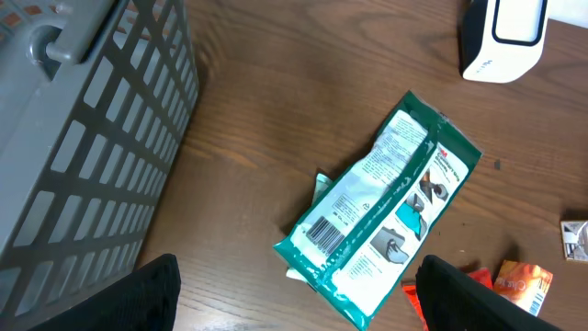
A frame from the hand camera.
With x set to the orange packet at x=524, y=280's center column, would img[:, x:] contain the barcode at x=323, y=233's center?
[A] no [B] yes
-> [A]
Suppose a robot labels objects in order along a horizontal pass, and the orange packet at x=524, y=280 gets an earlier label than the barcode. Did it start at the right or left?
[A] right [B] left
-> [A]
